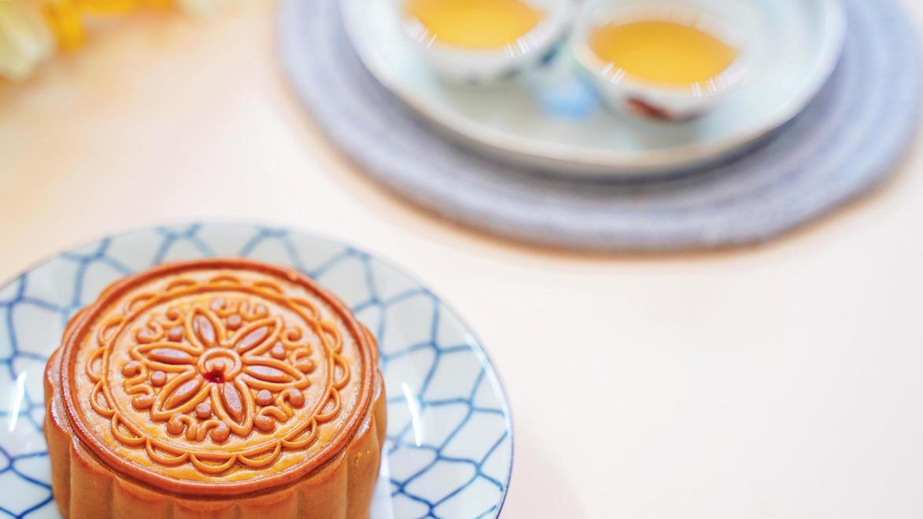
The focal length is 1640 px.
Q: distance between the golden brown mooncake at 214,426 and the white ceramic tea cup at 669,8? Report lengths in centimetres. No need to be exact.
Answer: 24
